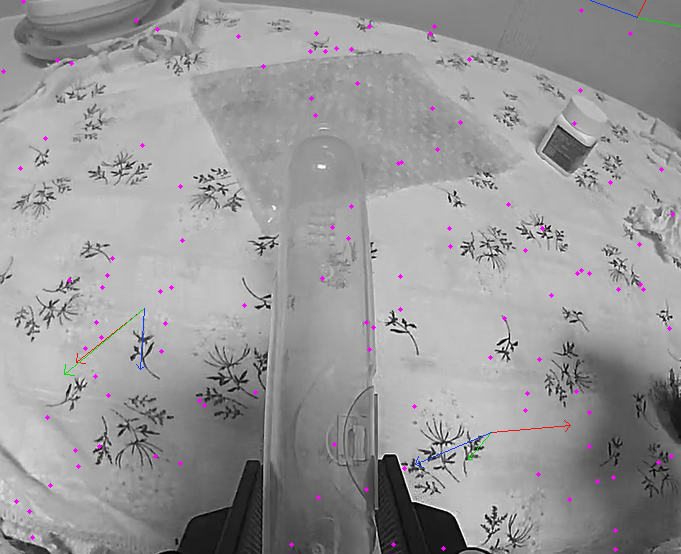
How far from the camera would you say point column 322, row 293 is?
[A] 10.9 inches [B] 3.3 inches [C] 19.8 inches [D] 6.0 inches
D
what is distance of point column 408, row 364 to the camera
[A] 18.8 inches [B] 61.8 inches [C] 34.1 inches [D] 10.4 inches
D
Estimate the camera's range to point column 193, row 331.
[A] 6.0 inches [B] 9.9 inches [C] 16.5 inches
B
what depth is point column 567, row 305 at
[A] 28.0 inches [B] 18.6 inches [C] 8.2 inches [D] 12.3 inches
D
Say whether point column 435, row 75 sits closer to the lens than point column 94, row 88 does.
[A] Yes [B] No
B
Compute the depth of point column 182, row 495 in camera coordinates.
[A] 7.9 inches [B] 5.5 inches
A
